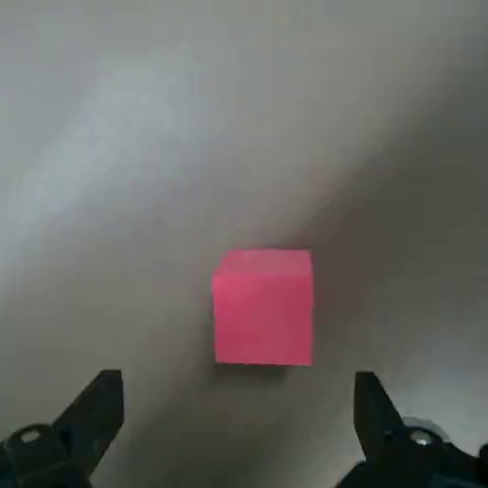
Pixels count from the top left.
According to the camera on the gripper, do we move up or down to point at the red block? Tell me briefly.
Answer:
Up in the wrist-cam view.
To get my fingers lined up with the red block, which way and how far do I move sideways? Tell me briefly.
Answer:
Maybe 8 millimetres to the right.
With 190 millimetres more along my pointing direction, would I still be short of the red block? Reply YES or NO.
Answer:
NO
